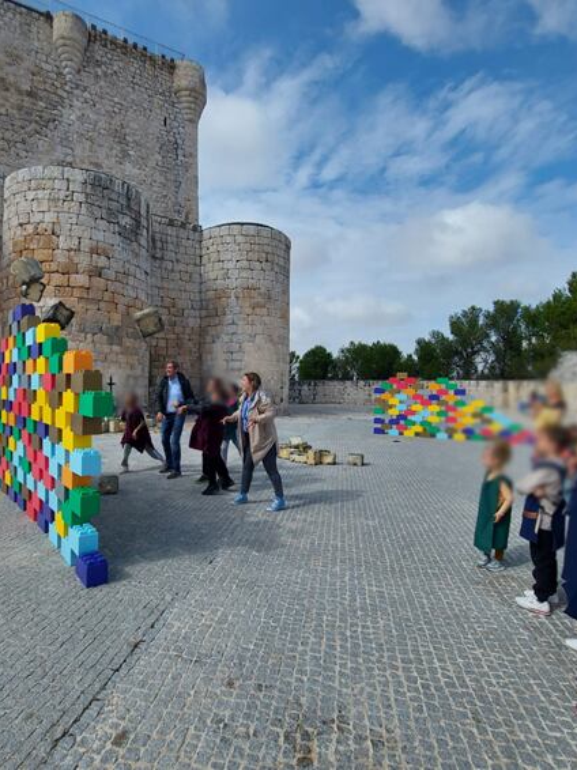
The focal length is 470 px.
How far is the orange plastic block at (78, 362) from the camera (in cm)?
332.0
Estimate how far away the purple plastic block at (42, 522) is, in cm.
399.0
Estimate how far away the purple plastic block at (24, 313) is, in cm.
476.6
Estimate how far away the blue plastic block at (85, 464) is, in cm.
315.4
